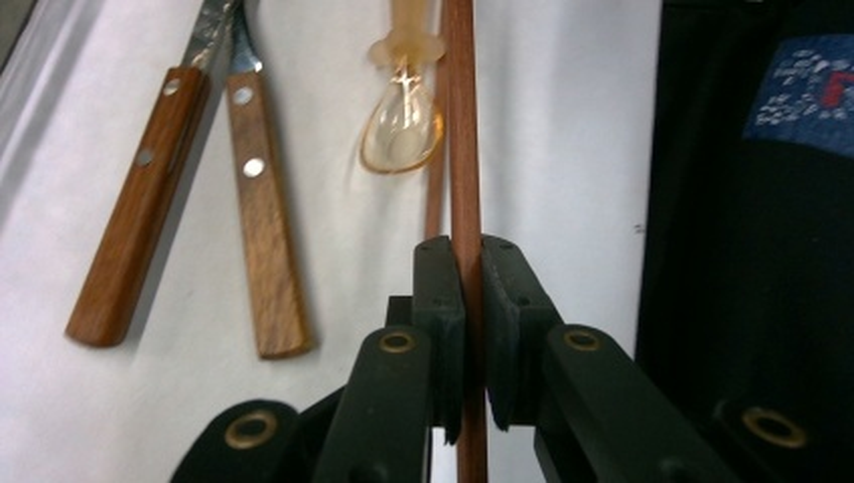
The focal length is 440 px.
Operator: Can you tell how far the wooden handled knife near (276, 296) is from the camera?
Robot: ~13 cm
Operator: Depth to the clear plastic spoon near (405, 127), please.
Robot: ~16 cm
